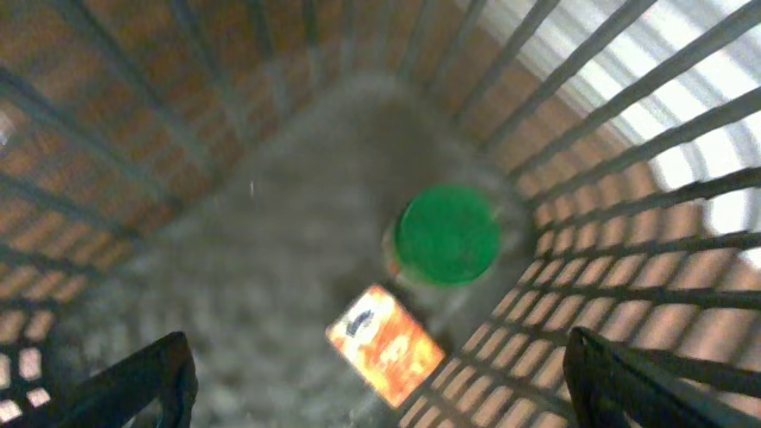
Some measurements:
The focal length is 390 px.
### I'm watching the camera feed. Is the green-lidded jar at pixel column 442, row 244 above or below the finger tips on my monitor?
The green-lidded jar at pixel column 442, row 244 appears above the finger tips in the photo.

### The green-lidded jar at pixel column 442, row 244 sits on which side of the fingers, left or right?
Should be right.

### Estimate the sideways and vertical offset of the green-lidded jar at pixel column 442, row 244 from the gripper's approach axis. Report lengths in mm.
It's 39 millimetres right and 55 millimetres down in the gripper's frame.

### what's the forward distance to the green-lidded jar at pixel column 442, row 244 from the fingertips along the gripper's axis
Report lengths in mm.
Something like 145 millimetres.

